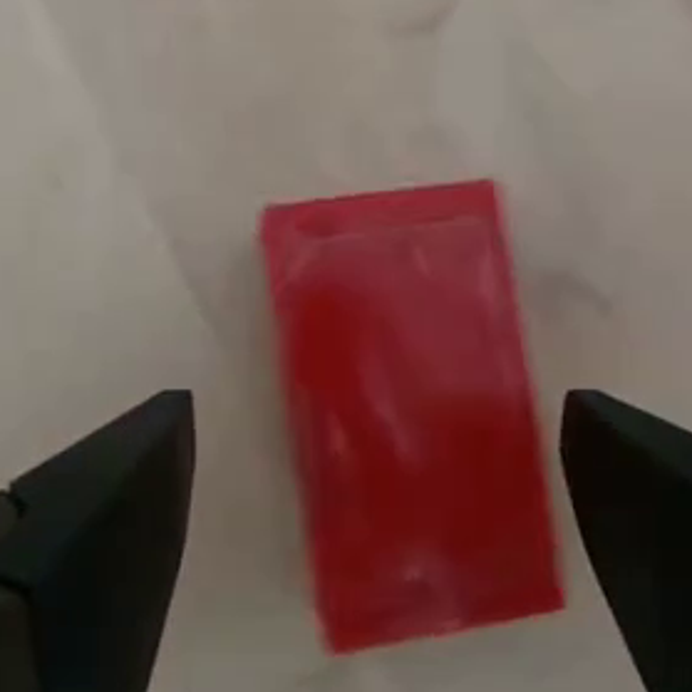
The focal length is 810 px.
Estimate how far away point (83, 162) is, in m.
0.128
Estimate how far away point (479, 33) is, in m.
0.134
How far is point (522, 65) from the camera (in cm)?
13.4
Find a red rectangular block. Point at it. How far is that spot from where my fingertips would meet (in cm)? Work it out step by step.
Where the fingertips would meet: at (378, 420), depth ≈ 10.9 cm
Red rectangular block: at (408, 417), depth ≈ 11.0 cm
Forward = object depth - fingertip depth = 11.0 - 10.9 = 0.1 cm
Right of the fingertips ≈ 0.4 cm
Down from the fingertips ≈ 0.0 cm
Total distance = √(forward² + right² + down²) = √(0.1² + 0.4² + 0.0²) = 0.4 cm
